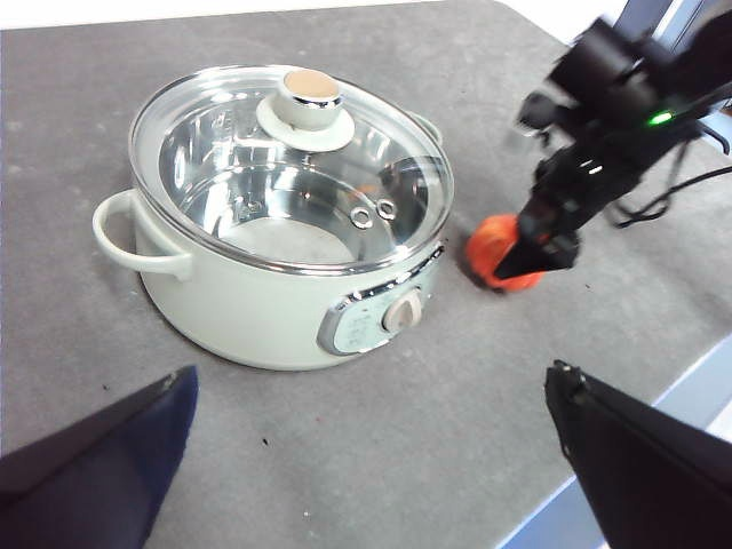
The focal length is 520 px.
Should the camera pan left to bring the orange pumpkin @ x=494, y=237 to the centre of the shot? no
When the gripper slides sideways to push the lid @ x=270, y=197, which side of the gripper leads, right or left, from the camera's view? left
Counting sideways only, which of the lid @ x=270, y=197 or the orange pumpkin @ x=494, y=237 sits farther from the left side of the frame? the orange pumpkin
